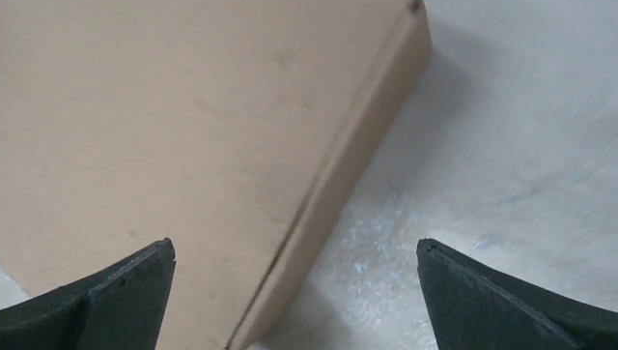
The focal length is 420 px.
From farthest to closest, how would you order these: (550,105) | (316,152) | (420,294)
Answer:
(420,294)
(550,105)
(316,152)

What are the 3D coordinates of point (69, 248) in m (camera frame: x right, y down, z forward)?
(-0.136, 0.042, 0.235)

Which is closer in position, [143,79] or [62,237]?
[143,79]

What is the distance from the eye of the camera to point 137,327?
11.0 centimetres

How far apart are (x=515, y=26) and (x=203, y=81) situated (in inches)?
6.27

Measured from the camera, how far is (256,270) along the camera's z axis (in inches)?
7.62

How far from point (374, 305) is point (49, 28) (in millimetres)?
249

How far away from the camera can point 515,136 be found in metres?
0.212

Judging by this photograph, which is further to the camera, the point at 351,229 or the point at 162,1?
the point at 351,229

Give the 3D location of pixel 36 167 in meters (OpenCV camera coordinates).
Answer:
(-0.163, -0.004, 0.244)

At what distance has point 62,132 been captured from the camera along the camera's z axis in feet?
0.776

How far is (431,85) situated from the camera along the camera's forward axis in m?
0.226

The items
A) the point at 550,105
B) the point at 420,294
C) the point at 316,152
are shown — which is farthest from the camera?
the point at 420,294

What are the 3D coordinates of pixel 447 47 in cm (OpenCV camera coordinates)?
(7.4, -6.8, 22.3)

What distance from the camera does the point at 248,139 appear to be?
0.193m

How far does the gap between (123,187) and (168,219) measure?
0.034 metres

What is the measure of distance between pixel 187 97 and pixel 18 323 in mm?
153

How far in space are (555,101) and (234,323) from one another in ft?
0.621

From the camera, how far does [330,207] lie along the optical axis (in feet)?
0.695

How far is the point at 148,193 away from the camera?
21.5cm

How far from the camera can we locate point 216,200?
200 mm

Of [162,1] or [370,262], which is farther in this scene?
[370,262]

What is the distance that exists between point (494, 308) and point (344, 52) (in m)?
0.124
